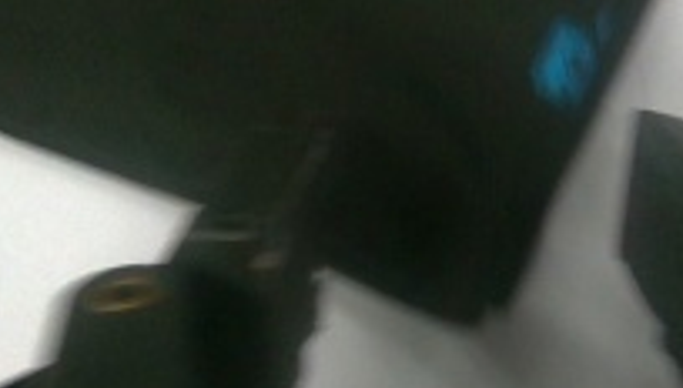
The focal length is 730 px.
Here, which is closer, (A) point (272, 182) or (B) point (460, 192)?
(A) point (272, 182)

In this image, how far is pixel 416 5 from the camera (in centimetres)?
12.2

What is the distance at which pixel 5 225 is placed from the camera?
0.15m

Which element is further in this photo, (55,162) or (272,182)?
(55,162)

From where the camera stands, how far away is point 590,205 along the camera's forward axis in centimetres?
10.1

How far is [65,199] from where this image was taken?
145 mm

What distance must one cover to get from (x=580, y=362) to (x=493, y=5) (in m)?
0.06

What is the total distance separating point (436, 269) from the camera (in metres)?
0.10

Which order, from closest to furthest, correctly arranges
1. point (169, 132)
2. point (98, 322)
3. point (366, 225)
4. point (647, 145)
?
point (98, 322) → point (647, 145) → point (366, 225) → point (169, 132)

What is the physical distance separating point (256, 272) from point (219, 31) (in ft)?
0.25

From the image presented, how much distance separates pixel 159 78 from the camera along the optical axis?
0.14 meters

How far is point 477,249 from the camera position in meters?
0.10

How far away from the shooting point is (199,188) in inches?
4.92

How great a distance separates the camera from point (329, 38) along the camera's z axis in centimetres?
12.7

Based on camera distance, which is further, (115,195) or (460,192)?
(115,195)

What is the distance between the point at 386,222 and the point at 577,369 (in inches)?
1.59

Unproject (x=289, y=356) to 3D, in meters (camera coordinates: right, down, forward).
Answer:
(-0.005, 0.017, 0.078)

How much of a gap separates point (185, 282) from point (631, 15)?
80mm

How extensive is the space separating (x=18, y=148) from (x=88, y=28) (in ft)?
0.09

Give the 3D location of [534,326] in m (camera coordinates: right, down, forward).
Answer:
(0.032, 0.022, 0.121)

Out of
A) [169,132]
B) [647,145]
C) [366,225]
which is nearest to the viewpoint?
[647,145]

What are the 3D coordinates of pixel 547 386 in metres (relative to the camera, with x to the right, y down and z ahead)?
(0.034, 0.031, 0.118)
